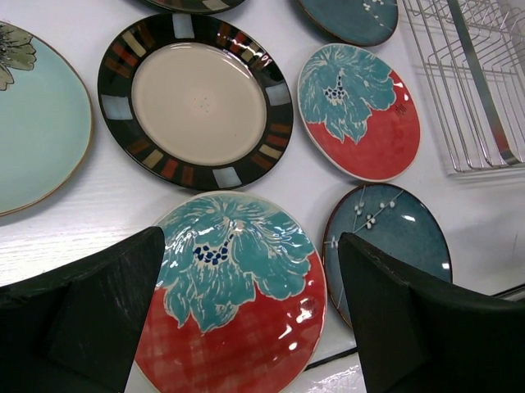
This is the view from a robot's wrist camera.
Operator: What forward advance puts the fingertips level with the flower near (x=232, y=243)?
Options: 0.048 m | 0.486 m | 0.225 m | 0.104 m
Robot: 0.104 m
Operator: What forward advance puts the fingertips level with the dark teal plate near (x=383, y=213)?
Options: 0.119 m | 0.075 m | 0.187 m
Robot: 0.187 m
Operator: Tell me whether the dark teal plate near (x=383, y=213) sits left of the fingers.
Options: No | Yes
Robot: No
Operator: Left or right of the claw is the flower near (x=232, y=243)?
Options: right | left
Robot: left
